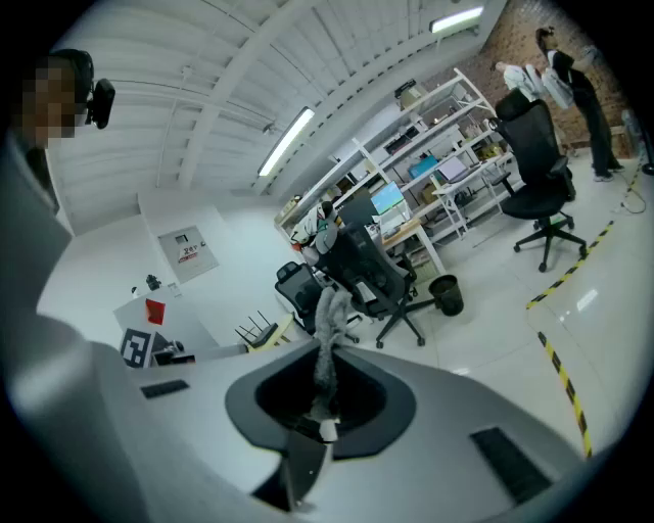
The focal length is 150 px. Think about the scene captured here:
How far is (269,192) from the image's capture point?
11.570 ft

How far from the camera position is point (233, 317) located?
142.3 cm

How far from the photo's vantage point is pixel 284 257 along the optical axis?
8.997 feet

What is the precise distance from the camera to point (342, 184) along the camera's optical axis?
2.735 metres

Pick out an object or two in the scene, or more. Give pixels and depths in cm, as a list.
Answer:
- cloth (328,346): 10.0 cm

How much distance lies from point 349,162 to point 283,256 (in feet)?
6.511

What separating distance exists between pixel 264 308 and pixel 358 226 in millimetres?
1499

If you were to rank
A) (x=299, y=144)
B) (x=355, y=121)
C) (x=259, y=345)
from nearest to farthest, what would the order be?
(x=259, y=345) → (x=355, y=121) → (x=299, y=144)

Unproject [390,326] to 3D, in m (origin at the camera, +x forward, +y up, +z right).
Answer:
(1.282, -0.620, 0.590)

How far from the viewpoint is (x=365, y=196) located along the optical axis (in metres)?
1.781

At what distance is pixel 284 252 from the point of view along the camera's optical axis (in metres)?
2.832

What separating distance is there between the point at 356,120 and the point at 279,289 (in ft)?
10.615

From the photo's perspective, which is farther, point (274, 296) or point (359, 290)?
point (274, 296)

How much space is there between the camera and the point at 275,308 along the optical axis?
186.3cm

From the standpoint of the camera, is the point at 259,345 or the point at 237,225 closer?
the point at 259,345

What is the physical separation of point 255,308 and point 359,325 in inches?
49.58

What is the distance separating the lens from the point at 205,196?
184.8 cm

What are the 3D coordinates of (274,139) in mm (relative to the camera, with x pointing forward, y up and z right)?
(2187, 2052, -891)
